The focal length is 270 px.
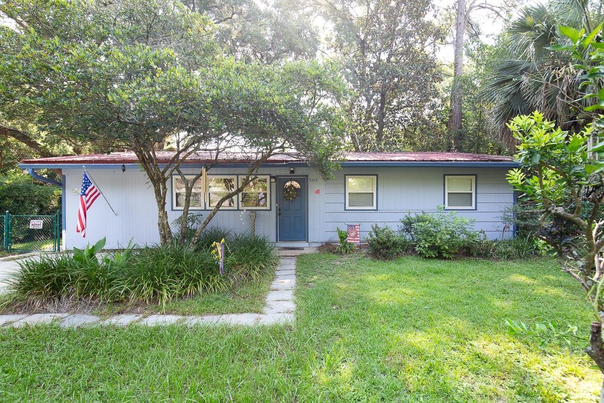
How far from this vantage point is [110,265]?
4.19m

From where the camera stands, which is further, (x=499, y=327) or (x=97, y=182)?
(x=97, y=182)

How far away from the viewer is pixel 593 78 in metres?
1.19

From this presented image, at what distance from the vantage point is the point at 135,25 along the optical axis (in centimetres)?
438

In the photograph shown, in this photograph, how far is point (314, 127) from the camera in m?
4.79

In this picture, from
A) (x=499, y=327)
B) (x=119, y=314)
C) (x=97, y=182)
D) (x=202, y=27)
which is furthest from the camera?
(x=97, y=182)

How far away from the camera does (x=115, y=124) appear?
4.04m

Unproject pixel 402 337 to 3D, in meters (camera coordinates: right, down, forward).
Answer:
(1.05, 1.41, 2.79)

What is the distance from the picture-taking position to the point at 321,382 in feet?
7.09

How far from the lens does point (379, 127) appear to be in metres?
14.3

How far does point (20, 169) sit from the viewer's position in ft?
45.1

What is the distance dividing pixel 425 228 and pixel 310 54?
38.5 feet

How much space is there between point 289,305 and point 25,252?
8587mm

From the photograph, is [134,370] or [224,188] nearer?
[134,370]

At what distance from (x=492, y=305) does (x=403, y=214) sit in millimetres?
4567

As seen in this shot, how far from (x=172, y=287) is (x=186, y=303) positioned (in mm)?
373

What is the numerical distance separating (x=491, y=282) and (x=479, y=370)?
9.43 feet

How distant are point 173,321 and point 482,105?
1416 cm

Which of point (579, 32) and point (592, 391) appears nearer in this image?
point (579, 32)

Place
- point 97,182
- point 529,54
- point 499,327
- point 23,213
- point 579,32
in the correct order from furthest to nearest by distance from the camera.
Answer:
point 23,213
point 97,182
point 529,54
point 499,327
point 579,32

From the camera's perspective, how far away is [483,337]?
277 cm

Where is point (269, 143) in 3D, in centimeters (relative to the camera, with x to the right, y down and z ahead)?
(-58, -103, 474)

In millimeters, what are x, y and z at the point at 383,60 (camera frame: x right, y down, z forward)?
(4108, -7079, 13422)
